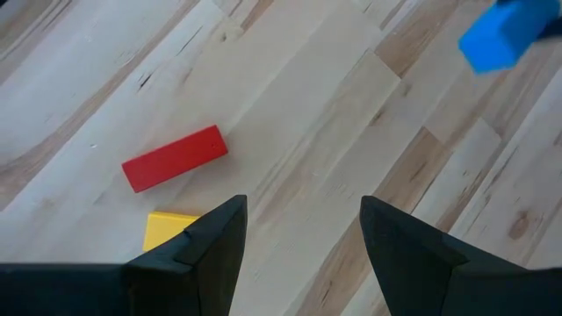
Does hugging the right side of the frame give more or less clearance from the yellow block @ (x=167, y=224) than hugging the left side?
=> More
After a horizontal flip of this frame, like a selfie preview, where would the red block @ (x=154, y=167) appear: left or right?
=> Right
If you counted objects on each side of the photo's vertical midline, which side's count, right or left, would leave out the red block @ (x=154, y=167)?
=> Right
